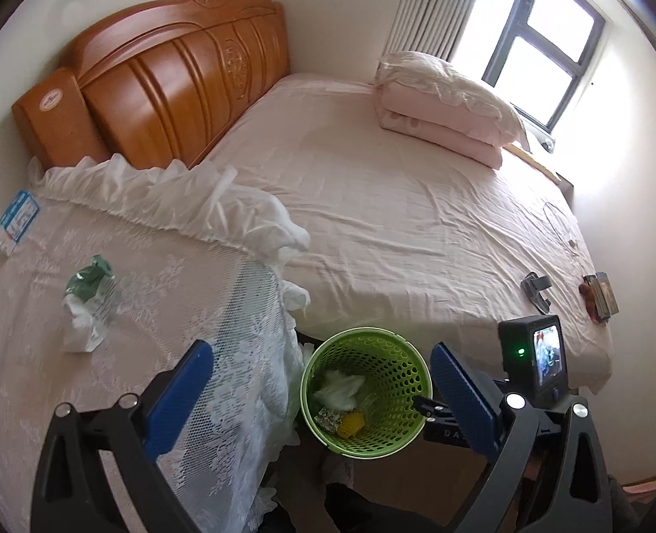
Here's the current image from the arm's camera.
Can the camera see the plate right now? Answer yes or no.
No
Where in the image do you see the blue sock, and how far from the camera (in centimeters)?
I don't see a blue sock.
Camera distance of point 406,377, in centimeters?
55.5 cm
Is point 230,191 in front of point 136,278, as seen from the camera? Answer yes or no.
No
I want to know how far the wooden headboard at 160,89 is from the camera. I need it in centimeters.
47.6 cm
